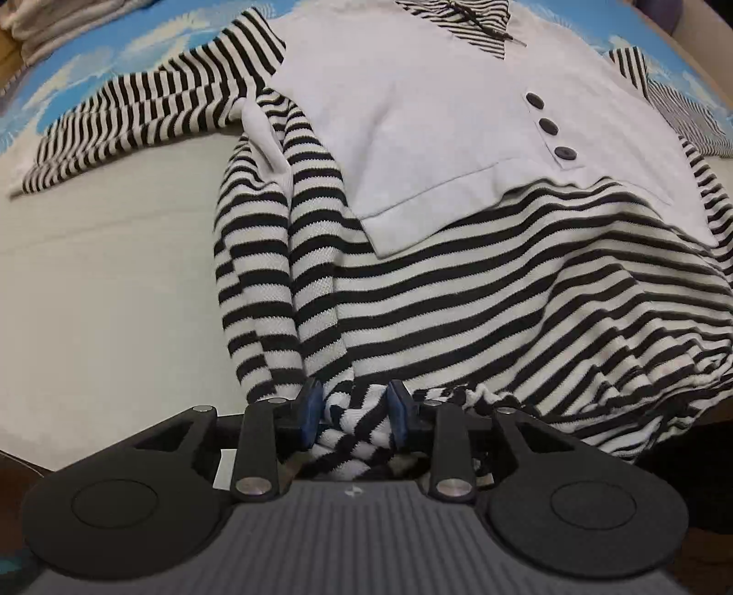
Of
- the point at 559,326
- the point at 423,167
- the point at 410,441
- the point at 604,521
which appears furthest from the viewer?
the point at 423,167

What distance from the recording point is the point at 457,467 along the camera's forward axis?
2.62 inches

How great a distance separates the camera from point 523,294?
0.18 meters

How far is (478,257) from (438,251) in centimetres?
2.5

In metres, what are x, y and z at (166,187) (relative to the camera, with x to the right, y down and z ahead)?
(-0.156, -0.096, 0.236)

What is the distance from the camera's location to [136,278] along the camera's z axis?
208 millimetres

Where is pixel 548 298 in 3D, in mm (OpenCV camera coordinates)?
(114, -4, 182)

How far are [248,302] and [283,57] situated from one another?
0.29m

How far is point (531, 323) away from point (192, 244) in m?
0.23

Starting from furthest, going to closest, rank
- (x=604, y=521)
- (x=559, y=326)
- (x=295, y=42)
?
(x=295, y=42), (x=559, y=326), (x=604, y=521)

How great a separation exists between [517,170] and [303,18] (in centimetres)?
37.2

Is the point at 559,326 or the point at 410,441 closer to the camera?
the point at 410,441

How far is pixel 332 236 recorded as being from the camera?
0.594 feet

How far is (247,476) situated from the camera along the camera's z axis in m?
0.06

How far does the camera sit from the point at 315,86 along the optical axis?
0.27 metres

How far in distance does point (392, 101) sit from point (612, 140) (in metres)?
0.23

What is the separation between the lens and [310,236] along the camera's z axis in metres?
0.18

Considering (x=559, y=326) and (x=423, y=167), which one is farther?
(x=423, y=167)

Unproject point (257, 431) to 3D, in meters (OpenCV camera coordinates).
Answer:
(-0.026, 0.033, 0.082)

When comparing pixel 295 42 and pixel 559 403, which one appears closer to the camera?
pixel 559 403

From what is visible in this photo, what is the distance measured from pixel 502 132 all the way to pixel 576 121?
0.11 m

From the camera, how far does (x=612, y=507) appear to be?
4.3cm

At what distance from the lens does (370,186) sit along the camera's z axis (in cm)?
22.4
